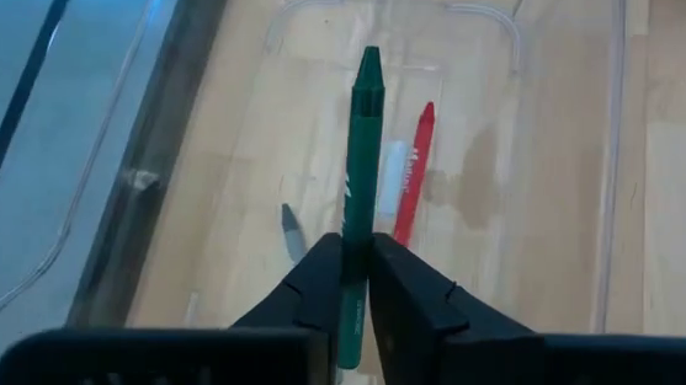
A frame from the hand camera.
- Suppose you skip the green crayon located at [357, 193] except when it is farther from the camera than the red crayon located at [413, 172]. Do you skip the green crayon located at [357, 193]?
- yes
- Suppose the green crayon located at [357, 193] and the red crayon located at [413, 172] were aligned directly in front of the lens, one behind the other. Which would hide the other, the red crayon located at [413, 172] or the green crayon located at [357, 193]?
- the green crayon
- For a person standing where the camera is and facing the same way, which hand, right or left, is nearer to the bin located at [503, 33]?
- right
